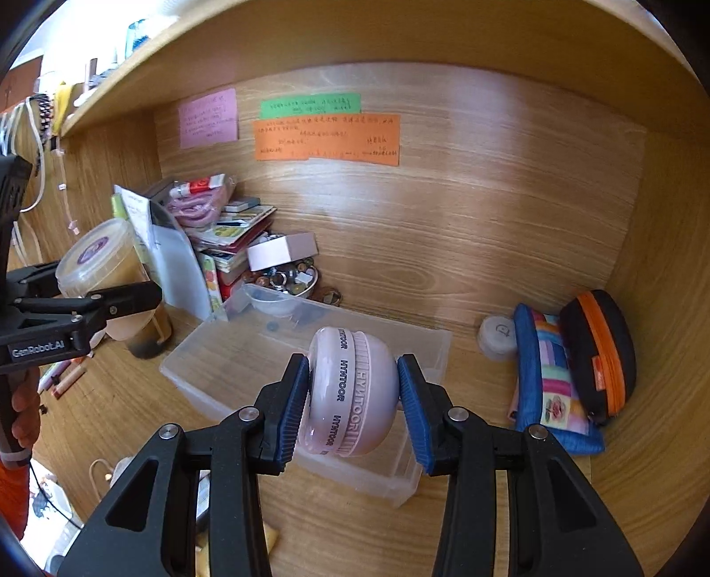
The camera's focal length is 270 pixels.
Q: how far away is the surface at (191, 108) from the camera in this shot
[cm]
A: It's 32.3 centimeters away.
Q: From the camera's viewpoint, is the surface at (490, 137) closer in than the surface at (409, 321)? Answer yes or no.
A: Yes.
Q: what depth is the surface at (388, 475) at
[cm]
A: 21.6 centimeters, roughly.
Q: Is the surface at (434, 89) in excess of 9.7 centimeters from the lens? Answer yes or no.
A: Yes.
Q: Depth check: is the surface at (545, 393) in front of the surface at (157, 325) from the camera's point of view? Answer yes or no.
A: Yes.
